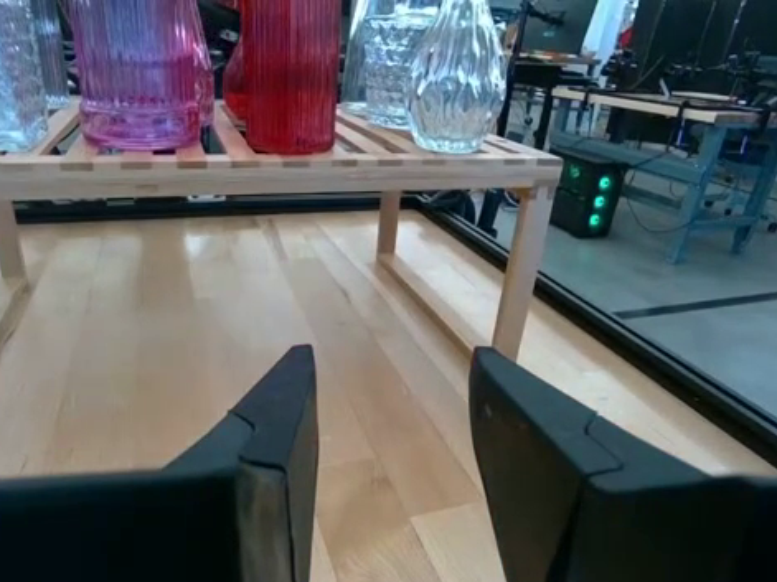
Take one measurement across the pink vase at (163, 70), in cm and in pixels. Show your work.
True size ≈ 6.8 cm
Edge pixels: (80, 78), (209, 67)
Size in the image = √((209 − 80)² + (78 − 67)²) = 129 px
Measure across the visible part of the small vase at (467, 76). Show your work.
True size ≈ 5.5 cm
Edge pixels: (411, 76), (503, 76)
Size in the image = 503 − 411 = 92 px
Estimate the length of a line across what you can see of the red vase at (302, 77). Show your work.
True size ≈ 5.0 cm
Edge pixels: (246, 77), (337, 77)
Size in the image = 337 − 246 = 91 px
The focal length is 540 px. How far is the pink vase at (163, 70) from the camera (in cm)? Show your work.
Depth = focal length × true size / size in the image = 540 × 6.8 / 129 = 28.5 cm
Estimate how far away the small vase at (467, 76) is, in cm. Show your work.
Depth = focal length × true size / size in the image = 540 × 5.5 / 92 = 32.3 cm
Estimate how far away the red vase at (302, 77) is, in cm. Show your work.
Depth = focal length × true size / size in the image = 540 × 5.0 / 91 = 29.7 cm
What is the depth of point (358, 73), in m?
0.435
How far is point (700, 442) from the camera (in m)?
0.348
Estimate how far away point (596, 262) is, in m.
3.210
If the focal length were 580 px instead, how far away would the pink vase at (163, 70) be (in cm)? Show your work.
Depth = focal length × true size / size in the image = 580 × 6.8 / 129 = 30.6 cm
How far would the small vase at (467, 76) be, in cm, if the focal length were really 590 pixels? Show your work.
Depth = focal length × true size / size in the image = 590 × 5.5 / 92 = 35.3 cm
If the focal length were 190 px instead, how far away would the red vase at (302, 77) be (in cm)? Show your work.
Depth = focal length × true size / size in the image = 190 × 5.0 / 91 = 10.4 cm
